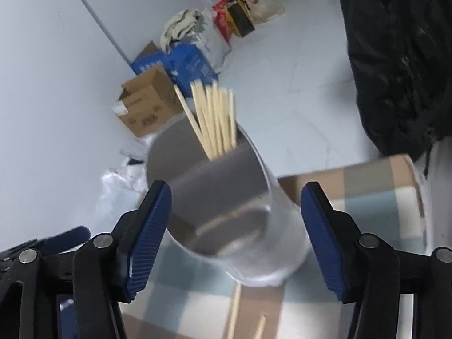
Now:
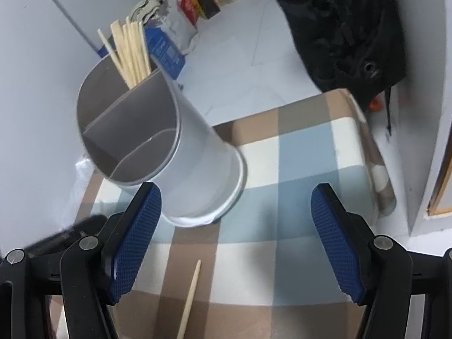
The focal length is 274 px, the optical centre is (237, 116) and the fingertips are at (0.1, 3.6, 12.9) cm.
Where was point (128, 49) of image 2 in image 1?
[211, 115]
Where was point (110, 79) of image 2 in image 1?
[183, 139]
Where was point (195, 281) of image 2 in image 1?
[259, 335]
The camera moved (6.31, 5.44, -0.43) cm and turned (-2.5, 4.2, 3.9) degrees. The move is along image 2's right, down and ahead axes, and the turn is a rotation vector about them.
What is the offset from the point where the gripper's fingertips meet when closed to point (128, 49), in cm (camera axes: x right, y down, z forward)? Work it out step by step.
In image 1: (211, 115)
Lens distortion: too large to triangulate
Depth ~ 24.1 cm
Right of the camera ~ -10.4 cm
Down from the camera ~ -6.3 cm
Offset = (right, down, depth) - fingertips = (-10.4, -6.3, 24.1) - (0.1, 3.6, 12.9) = (-10.5, -9.9, 11.2) cm
Between the fingers? no
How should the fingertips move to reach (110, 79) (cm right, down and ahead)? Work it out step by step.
In image 1: (183, 139)
Lens distortion: too large to triangulate
Depth ~ 26.1 cm
Right of the camera ~ -13.3 cm
Down from the camera ~ -3.9 cm
Offset = (right, down, depth) - fingertips = (-13.3, -3.9, 26.1) - (0.1, 3.6, 12.9) = (-13.4, -7.5, 13.2) cm
Between the fingers? no
